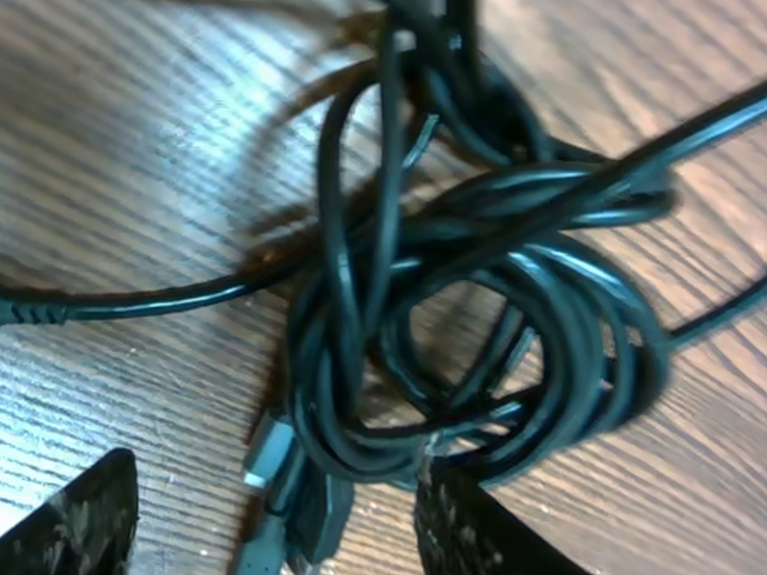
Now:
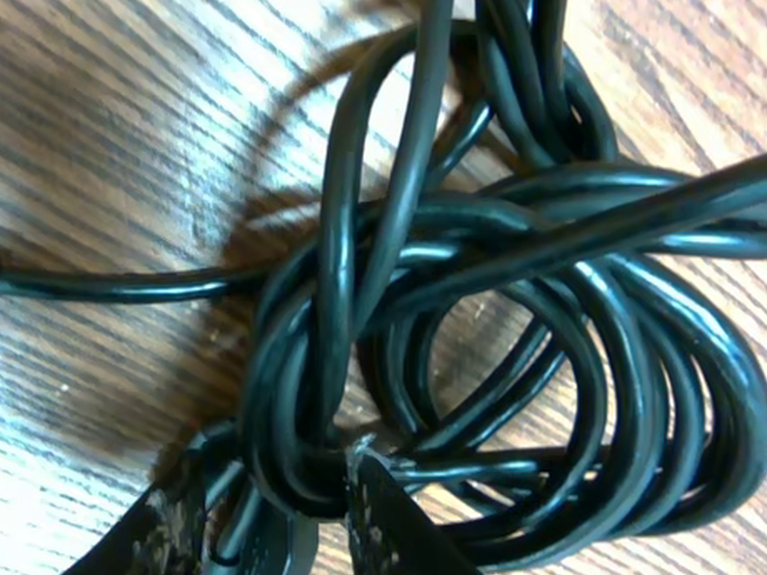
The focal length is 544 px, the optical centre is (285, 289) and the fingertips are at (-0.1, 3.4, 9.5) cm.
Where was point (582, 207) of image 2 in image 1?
[515, 203]
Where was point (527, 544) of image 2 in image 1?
[510, 462]
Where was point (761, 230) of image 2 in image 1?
[648, 200]
